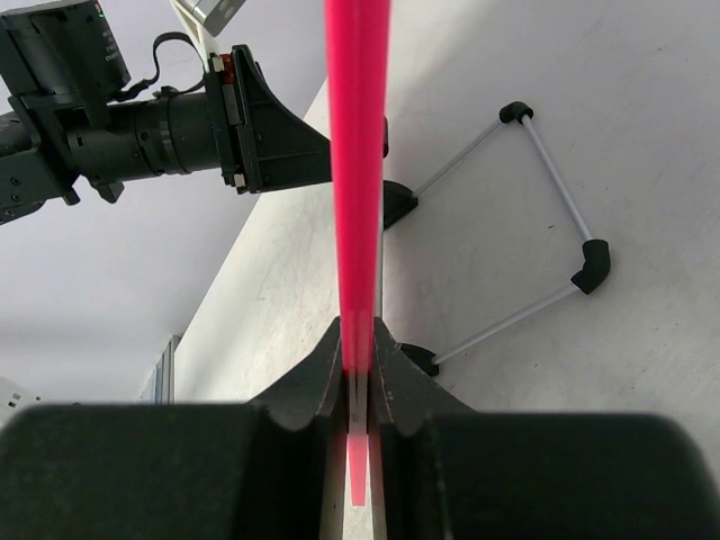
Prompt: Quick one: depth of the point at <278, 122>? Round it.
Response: Looks like 31cm.

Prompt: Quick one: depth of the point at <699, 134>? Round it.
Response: Looks like 19cm.

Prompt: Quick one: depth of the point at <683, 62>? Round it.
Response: Looks like 21cm.

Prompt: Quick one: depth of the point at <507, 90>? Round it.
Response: Looks like 31cm.

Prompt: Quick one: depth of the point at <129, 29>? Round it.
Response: Looks like 64cm.

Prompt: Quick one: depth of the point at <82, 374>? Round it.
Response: Looks like 83cm.

